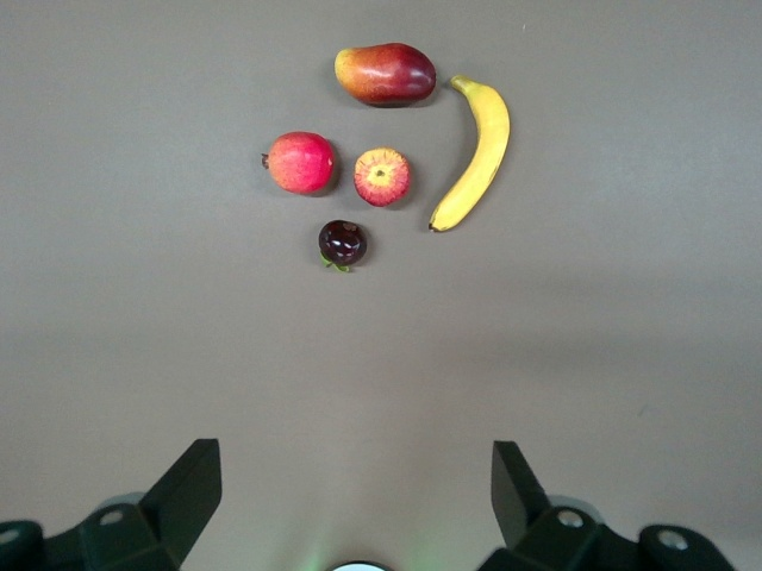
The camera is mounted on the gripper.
<question>Counting the banana and the small dark round fruit @ (342,240), how many lie further right in the image than the small dark round fruit @ (342,240): none or one?</question>
<answer>one</answer>
<question>Which way, right or left in the image, would the banana be shoved if the red fruit @ (298,161) were pushed straight into it?</question>
<answer>right</answer>
